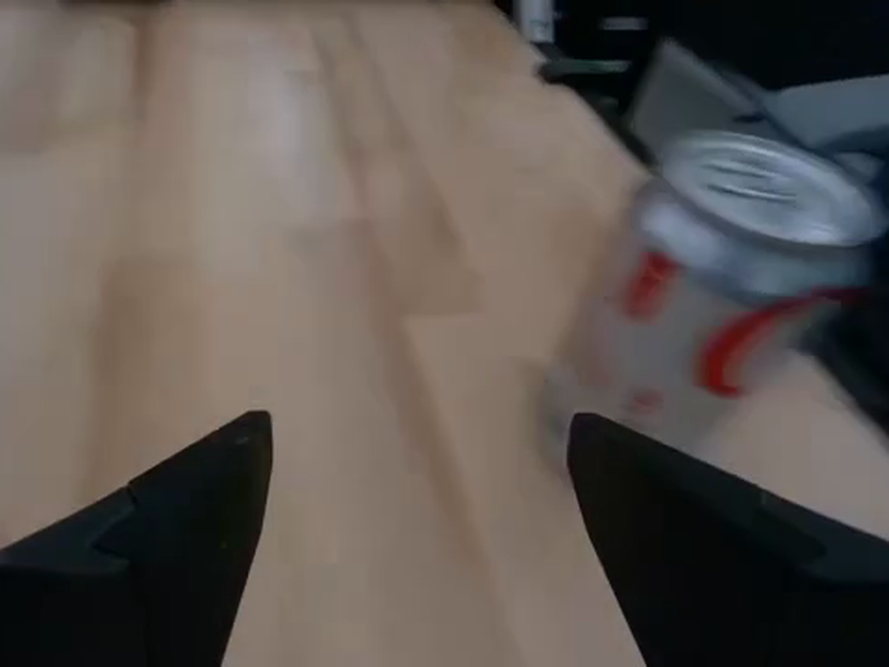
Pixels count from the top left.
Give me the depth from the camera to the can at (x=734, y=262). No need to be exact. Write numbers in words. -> fifteen centimetres
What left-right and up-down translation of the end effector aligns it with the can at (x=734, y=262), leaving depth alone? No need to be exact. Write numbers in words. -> eight centimetres right; two centimetres up
